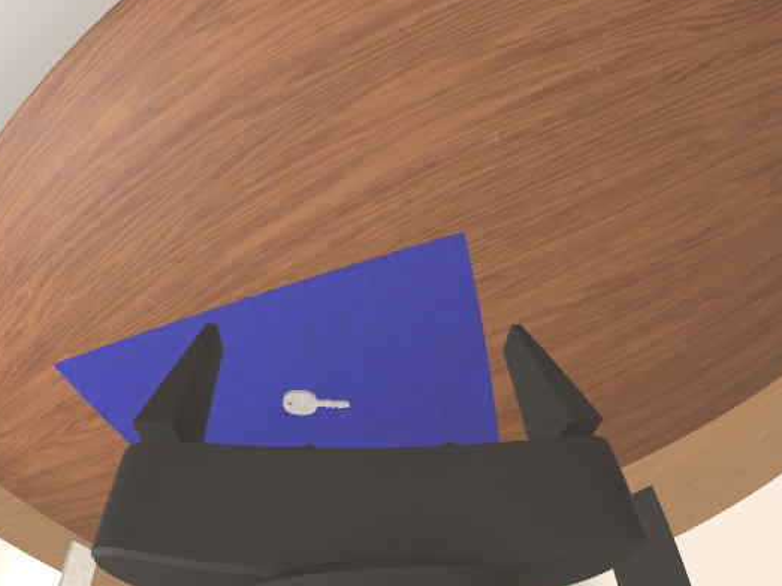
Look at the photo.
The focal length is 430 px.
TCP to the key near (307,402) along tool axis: 10.4 cm
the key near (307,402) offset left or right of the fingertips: 3.5 cm to the left
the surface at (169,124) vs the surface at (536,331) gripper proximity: the surface at (169,124)
